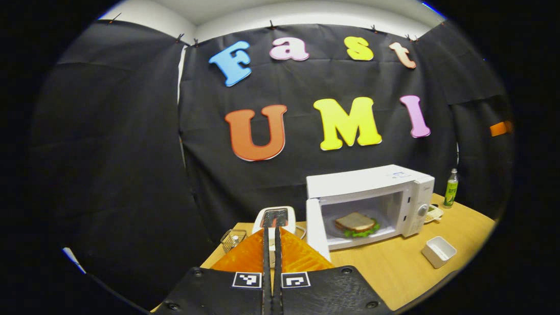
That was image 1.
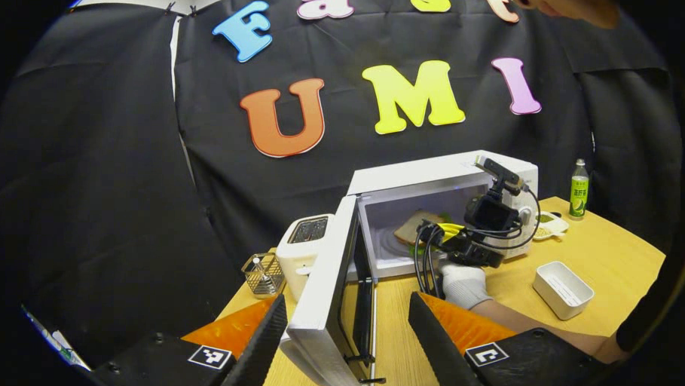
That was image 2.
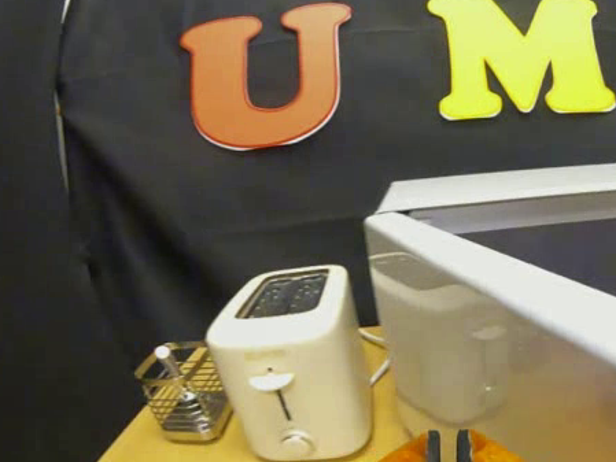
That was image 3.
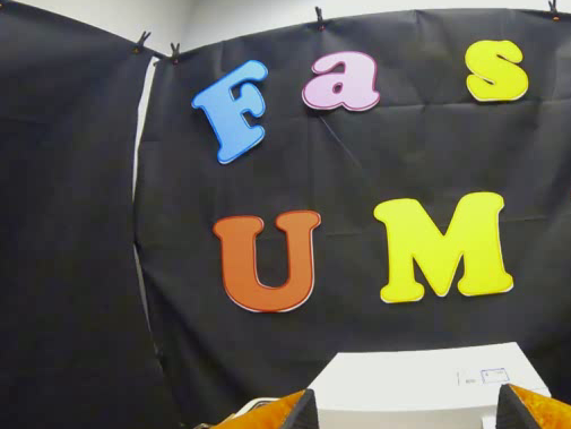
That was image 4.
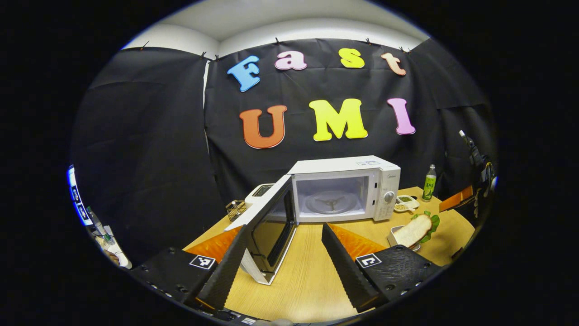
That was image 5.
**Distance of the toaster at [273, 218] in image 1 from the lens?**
around 447 mm

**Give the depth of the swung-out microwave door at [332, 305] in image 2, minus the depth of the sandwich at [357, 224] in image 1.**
-281 mm

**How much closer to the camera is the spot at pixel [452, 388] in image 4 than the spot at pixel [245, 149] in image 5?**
421 mm

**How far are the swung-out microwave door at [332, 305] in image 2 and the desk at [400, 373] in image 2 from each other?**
around 237 mm

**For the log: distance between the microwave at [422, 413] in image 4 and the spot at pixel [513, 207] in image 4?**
around 621 mm

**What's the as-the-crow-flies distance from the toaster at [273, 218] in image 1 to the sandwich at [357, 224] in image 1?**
around 270 mm

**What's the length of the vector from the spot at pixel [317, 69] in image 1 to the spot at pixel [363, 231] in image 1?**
around 858 mm

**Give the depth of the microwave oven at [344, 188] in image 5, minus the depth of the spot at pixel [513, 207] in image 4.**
-121 mm

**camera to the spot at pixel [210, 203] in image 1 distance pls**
around 771 mm

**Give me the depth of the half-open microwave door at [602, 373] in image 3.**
around 102 mm

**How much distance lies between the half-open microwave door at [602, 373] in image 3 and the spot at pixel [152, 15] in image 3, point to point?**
around 914 mm

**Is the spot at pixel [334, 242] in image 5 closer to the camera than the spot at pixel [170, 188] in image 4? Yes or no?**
yes

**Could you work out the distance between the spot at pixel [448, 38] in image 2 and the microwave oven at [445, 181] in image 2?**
around 738 mm

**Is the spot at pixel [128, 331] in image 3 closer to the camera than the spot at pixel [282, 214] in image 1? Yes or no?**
no

